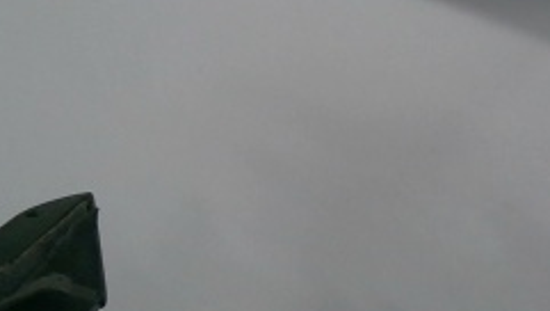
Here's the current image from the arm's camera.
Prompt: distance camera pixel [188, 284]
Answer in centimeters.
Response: 15.1

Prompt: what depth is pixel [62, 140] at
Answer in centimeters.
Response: 19.1

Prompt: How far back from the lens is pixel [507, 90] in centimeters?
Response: 18.7

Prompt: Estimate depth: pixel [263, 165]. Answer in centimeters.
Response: 17.6

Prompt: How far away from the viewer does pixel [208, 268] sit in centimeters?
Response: 15.4

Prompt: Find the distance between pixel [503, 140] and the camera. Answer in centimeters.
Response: 17.3

